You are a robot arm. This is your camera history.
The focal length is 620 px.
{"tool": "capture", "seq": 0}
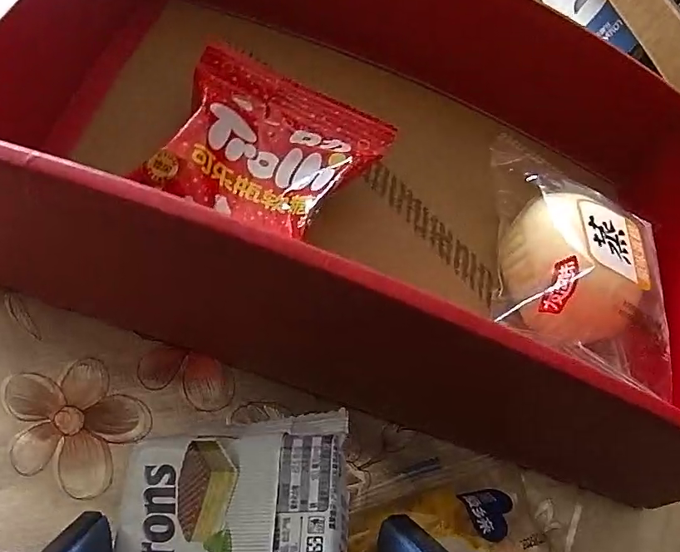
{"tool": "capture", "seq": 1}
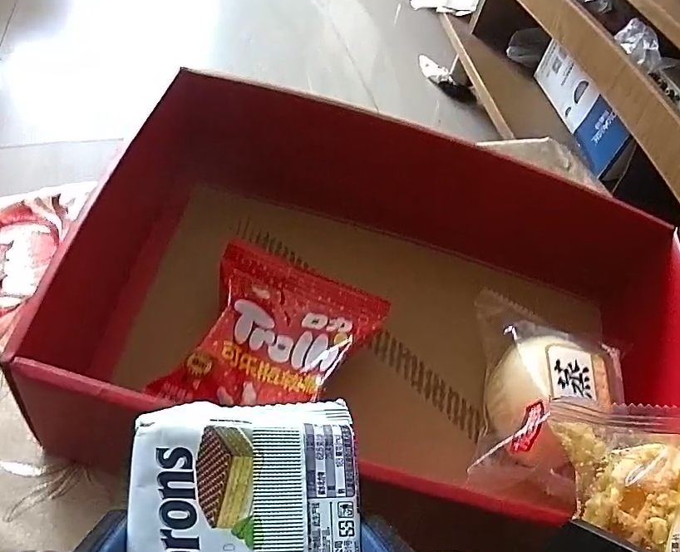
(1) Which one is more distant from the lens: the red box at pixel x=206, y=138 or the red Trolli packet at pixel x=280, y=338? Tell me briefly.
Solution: the red box
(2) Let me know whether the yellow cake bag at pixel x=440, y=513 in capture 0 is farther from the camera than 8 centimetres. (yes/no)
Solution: Yes.
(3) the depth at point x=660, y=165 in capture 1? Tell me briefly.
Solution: Roughly 53.4 centimetres.
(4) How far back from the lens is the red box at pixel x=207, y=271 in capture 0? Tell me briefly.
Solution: Roughly 14.4 centimetres.
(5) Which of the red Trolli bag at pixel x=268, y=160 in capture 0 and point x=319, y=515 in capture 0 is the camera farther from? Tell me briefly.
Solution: The red Trolli bag at pixel x=268, y=160 in capture 0 lies farther out.
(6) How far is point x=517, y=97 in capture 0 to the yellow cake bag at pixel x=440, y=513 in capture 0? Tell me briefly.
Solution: It's about 20.3 centimetres.
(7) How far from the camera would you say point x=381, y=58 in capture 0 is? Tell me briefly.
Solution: Approximately 28.2 centimetres.
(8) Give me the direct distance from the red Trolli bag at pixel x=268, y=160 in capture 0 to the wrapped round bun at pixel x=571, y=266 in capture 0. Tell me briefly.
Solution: 11.0 centimetres or so.
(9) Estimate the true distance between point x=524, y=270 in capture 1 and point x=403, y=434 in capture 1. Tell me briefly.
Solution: That's roughly 13.1 centimetres.
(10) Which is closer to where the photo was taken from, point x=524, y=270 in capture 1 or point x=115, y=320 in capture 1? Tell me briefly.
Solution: Point x=115, y=320 in capture 1 is closest.
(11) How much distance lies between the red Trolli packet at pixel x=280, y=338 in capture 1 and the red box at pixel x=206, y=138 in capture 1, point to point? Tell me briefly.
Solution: Roughly 11.9 centimetres in a straight line.
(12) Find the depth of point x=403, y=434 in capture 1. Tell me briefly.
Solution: Its depth is about 26.5 centimetres.
